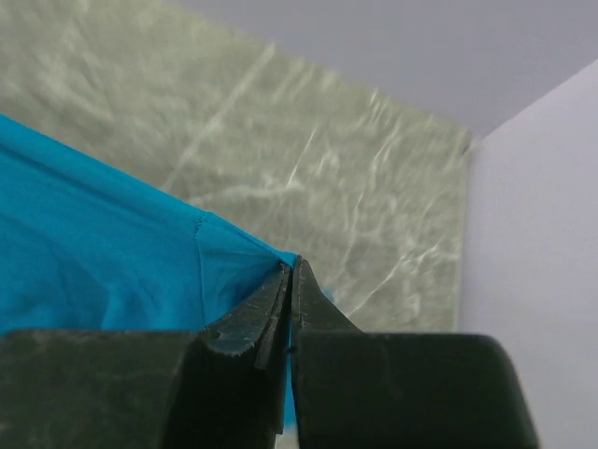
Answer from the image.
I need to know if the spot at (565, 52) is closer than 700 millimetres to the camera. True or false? True
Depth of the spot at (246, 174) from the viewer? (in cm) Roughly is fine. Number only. 44
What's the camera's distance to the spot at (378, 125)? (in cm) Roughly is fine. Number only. 53
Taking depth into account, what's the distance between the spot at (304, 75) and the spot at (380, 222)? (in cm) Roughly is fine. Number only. 23
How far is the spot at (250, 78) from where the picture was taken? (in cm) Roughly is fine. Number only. 48
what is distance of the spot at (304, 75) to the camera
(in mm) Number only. 514
